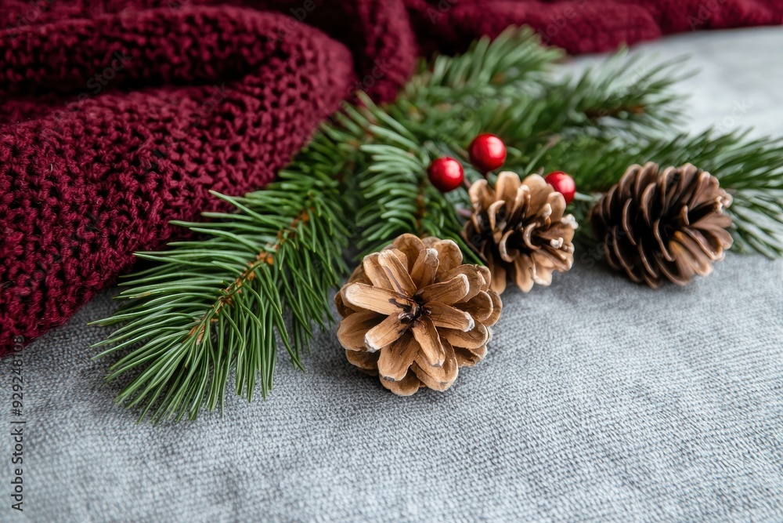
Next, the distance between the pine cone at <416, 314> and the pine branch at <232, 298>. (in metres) ~0.058 metres.
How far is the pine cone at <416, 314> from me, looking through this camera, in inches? ~8.3 inches.
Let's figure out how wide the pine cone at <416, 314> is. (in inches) ~1.9 inches.
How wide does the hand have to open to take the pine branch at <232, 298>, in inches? ~2.4 inches.
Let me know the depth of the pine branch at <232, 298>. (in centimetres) ~21.7 centimetres.
